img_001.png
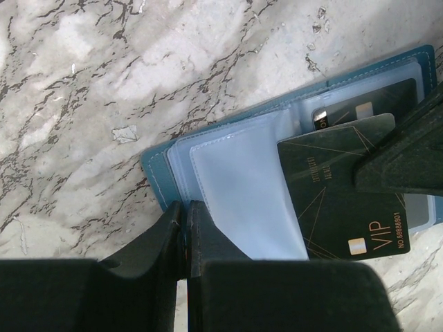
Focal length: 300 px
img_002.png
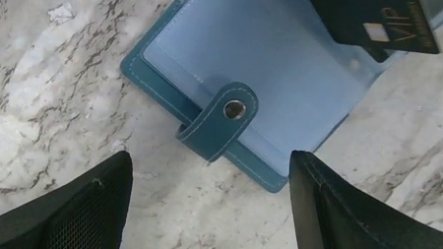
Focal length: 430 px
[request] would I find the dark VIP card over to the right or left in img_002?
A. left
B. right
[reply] B
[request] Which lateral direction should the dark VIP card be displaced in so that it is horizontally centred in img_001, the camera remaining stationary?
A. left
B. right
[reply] A
